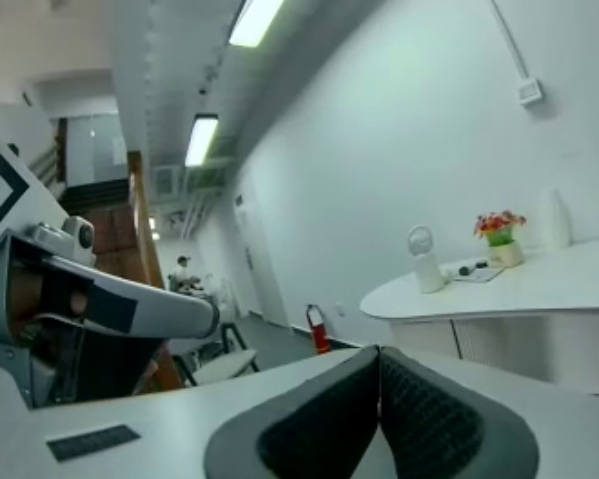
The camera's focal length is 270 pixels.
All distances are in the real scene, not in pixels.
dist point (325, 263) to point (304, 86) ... 141 centimeters.
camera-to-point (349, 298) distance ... 203 centimeters.
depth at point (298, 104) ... 210 centimeters.
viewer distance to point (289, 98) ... 222 centimeters.
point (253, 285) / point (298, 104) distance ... 295 centimeters.
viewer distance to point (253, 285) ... 436 centimeters.
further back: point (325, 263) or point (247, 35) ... Point (325, 263).
